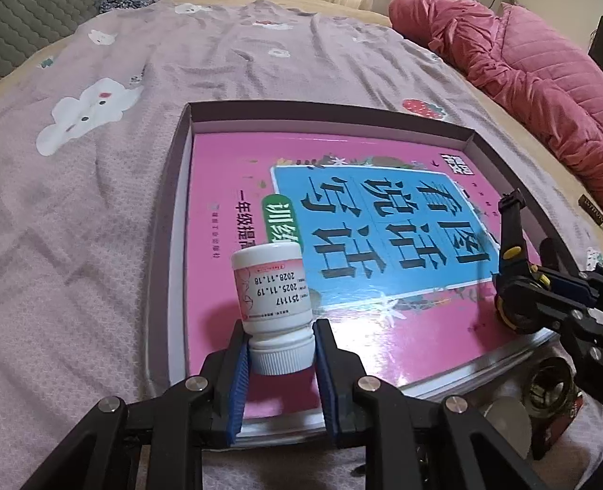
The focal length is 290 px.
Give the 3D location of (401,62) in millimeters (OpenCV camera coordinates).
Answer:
(205, -363, 475)

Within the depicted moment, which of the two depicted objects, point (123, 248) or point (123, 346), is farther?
point (123, 248)

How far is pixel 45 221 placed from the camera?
0.14 meters

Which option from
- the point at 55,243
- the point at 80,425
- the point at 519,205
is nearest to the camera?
the point at 80,425

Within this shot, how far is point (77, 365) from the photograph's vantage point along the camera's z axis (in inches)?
3.91

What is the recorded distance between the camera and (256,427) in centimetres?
10.0

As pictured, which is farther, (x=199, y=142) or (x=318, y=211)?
(x=199, y=142)

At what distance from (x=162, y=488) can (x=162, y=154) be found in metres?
0.21

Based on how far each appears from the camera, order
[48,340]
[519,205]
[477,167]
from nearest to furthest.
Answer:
[48,340]
[519,205]
[477,167]

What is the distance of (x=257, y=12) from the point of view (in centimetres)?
57.4

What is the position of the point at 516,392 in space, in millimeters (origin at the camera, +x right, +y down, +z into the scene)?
(147, 96, 137)

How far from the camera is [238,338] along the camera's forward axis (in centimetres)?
10.0

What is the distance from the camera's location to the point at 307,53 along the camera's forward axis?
39.8 cm

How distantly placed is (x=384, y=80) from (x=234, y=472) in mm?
497

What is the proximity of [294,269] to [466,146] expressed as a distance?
0.970 ft

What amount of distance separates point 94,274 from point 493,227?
0.30 meters

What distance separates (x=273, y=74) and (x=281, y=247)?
317mm

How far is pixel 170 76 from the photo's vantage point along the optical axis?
0.29 m

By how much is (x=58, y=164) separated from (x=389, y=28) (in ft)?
3.03

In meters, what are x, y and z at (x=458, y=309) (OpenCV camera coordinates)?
(0.096, 0.039, 0.157)

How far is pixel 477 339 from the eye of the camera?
0.481 ft

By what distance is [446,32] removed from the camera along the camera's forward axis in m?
0.64
